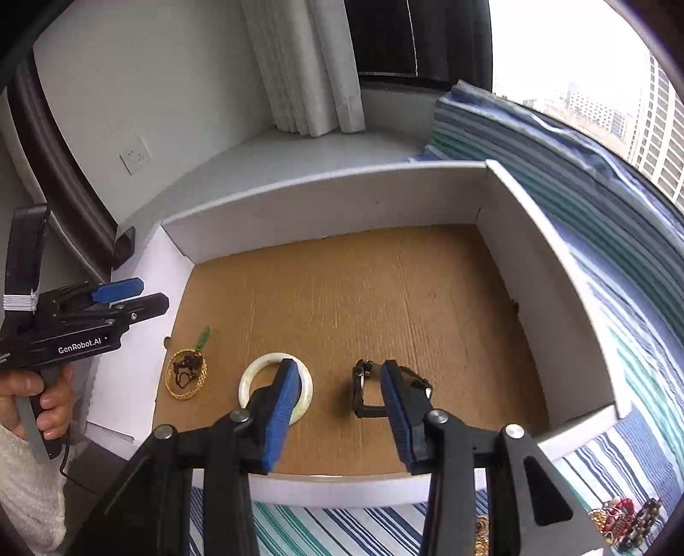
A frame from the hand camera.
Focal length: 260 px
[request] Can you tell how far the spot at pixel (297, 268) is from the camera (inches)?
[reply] 12.9 inches
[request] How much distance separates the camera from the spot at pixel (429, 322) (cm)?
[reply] 25.5 centimetres
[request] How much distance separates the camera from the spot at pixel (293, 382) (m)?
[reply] 0.111 metres
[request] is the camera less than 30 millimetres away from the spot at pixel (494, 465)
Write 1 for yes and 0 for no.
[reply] 0
